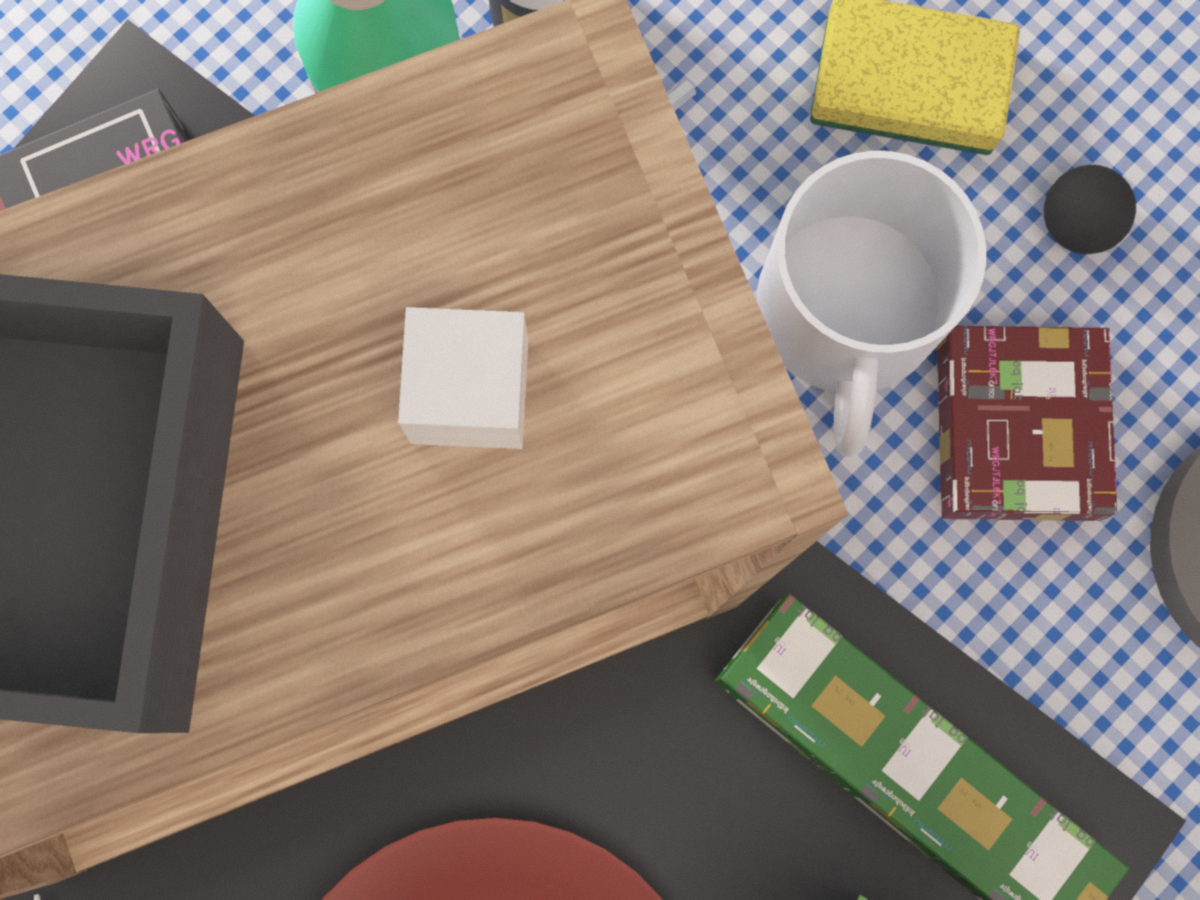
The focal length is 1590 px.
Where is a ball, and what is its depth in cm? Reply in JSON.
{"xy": [1089, 209], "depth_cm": 69.5}
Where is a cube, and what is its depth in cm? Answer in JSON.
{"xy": [464, 378], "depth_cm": 37.5}
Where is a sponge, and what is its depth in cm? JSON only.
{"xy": [915, 74], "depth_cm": 71.9}
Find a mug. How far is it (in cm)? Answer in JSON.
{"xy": [869, 278], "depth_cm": 72.4}
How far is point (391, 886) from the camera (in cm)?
66.3
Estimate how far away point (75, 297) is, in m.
0.361
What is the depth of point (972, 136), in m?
0.720
